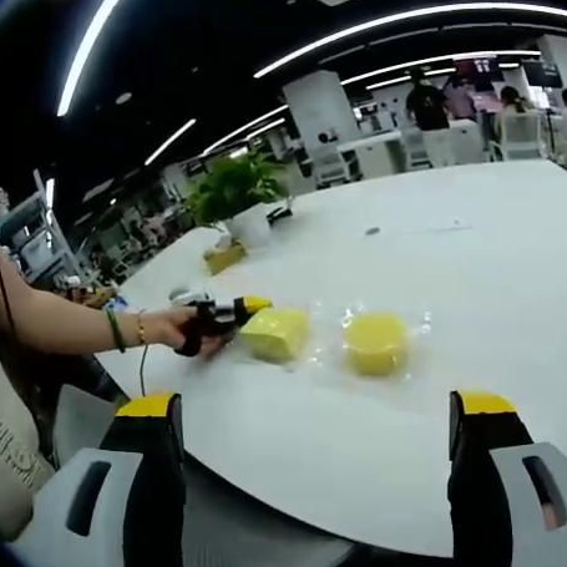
Set the gripper width for the round block at column 374, row 343: how wide is it in m? Digits only.
0.077
How long would a straight line from the round block at column 374, row 343 to the white round table at column 514, row 297 be in m? Digits only.
0.222
